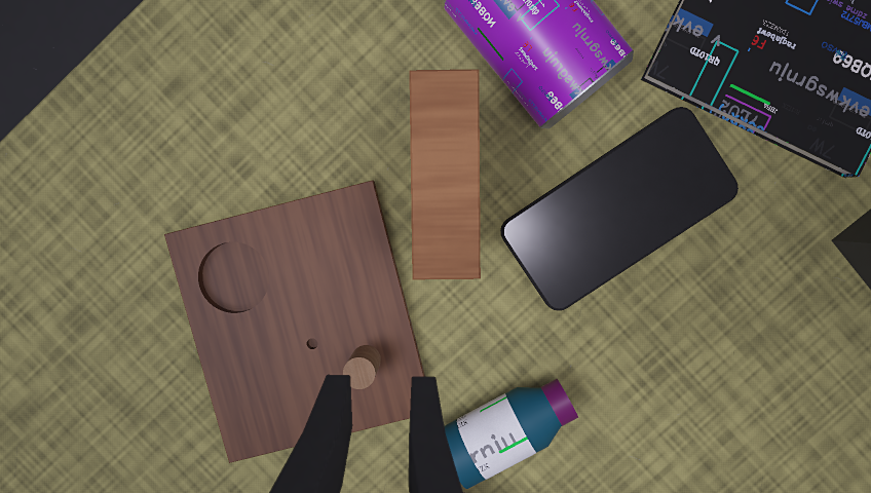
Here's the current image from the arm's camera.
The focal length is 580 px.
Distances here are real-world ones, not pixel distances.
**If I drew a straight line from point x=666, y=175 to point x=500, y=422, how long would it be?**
Around 20.9 centimeters

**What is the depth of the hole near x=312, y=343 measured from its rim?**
Around 0.5 centimeters

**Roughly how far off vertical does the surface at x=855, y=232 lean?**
Around 0 deg

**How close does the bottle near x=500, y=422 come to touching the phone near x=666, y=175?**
Around 4.8 centimeters

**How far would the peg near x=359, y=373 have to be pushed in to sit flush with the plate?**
Around 3.5 centimeters

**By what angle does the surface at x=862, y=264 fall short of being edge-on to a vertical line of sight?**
Around 0 deg

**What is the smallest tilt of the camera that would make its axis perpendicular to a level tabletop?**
Around 4 deg

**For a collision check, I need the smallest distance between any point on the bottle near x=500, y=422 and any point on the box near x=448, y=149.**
Around 10.0 centimeters

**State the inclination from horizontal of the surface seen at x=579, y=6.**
Around 30 deg

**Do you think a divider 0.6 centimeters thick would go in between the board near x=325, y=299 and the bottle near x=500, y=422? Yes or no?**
Yes

